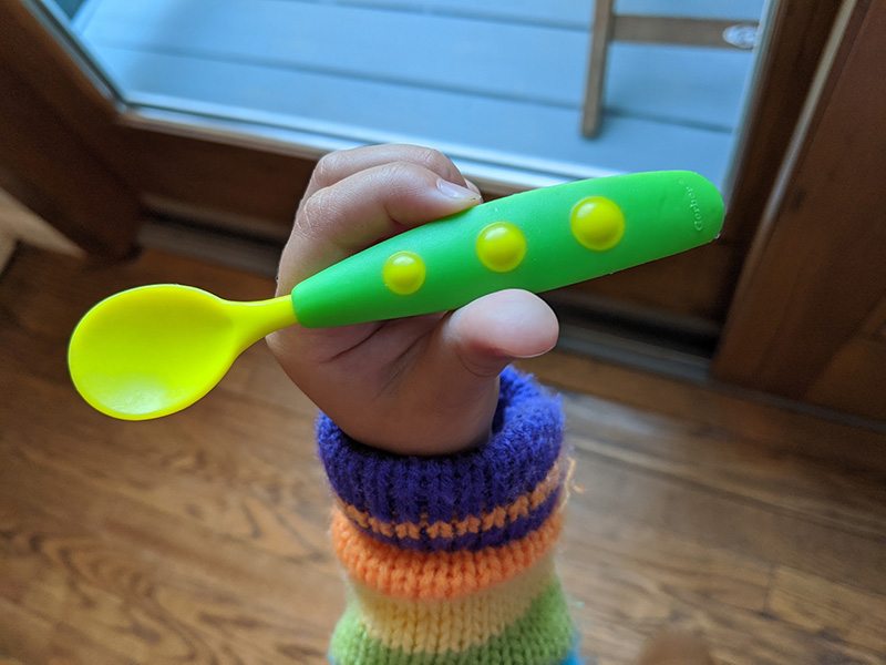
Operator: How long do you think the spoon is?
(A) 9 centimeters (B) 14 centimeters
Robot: B
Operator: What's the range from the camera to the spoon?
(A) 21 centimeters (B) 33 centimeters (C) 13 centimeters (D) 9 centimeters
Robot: A
